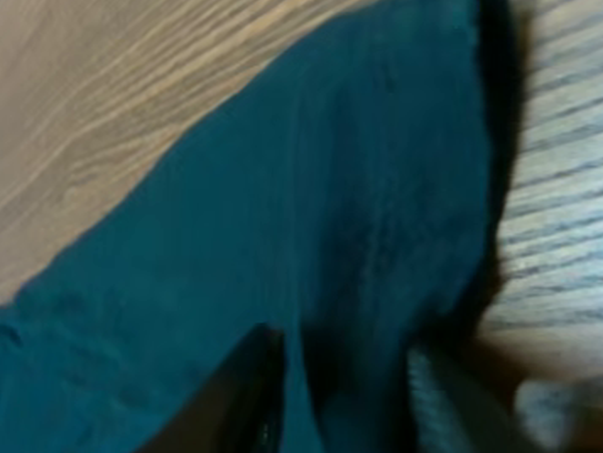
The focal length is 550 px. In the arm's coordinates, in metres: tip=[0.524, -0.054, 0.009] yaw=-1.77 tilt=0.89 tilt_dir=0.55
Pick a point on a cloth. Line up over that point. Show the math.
Cloth: pixel (304, 222)
Where the gripper would land: (363, 347)
Error right in the image ~ -0.014 m
Error up in the image ~ 0.023 m
Image right, in the arm's axes = (cos(yaw), sin(yaw)) = (cos(-1.77), sin(-1.77)) = (-0.198, -0.980)
Image up, in the arm's axes = (-sin(yaw), cos(yaw)) = (0.980, -0.198)
Move = error right * image right + error up * image up = -0.014 * (-0.198, -0.980) + 0.023 * (0.980, -0.198) = (0.025, 0.009) m
Goal = tip + move = (0.524, -0.054) + (0.025, 0.009) = (0.549, -0.045) m
Distance to move = sqrt(0.025**2 + 0.009**2) = 0.027 m
Lined up before the move (within 0.02 m)? 0.027 >= 0.02, so no
